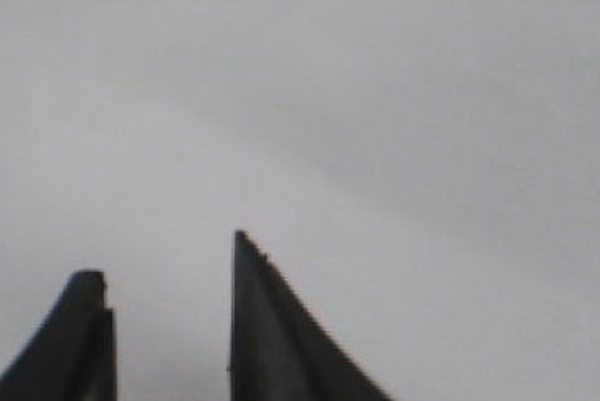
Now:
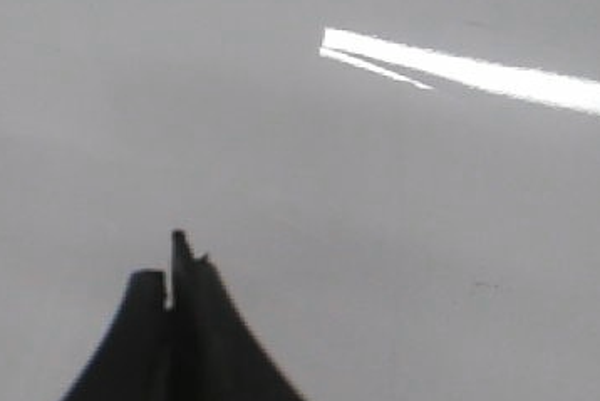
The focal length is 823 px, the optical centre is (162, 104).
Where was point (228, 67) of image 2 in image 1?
[509, 292]
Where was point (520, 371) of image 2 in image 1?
out of view
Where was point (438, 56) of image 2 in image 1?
out of view
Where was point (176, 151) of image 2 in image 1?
[418, 368]
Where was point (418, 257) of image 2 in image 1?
out of view
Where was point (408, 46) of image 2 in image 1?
out of view
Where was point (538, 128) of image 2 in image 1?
out of view
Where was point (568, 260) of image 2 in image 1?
out of view
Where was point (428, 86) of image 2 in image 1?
out of view
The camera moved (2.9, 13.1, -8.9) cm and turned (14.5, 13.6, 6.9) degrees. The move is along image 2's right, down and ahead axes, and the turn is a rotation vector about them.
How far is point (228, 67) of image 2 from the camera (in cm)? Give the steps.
Match in image 1: (509, 292)
Lens distortion: small
Corrected for the turn = (509, 292) rotated by (-14.5, -13.6, -6.9) degrees = (348, 473)
Parallax in y = 473 - 67 = 406 px
Pixels from centre = 473 - 104 = 369 px
Depth = (focal length × move down - pixels from centre × move ahead) / parallax = (823 × 13.1 - 369 × (-8.9)) / 406 = (10781.3 - (-3284.1)) / 406 = 14065.4 / 406 = 34.6 cm
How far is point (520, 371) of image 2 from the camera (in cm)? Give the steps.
Match in image 1: out of view, so can't triangulate
Depth ≈ 31.3 cm
